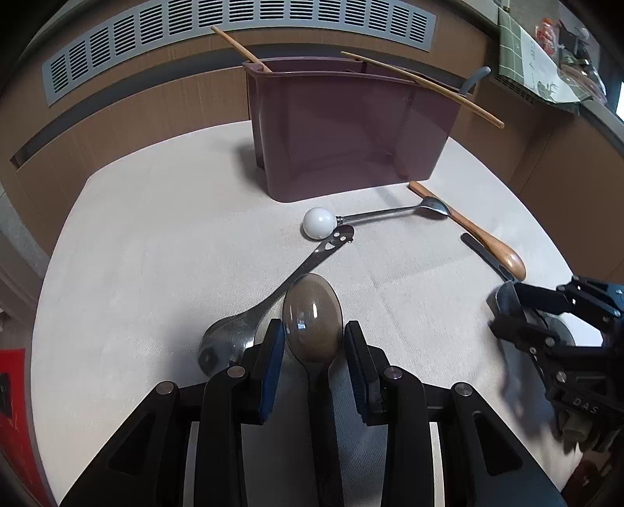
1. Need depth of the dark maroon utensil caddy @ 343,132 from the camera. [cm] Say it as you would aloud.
fifteen centimetres
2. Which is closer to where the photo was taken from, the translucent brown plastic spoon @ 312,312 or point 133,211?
the translucent brown plastic spoon @ 312,312
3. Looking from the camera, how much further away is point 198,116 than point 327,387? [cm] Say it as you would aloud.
fifteen centimetres
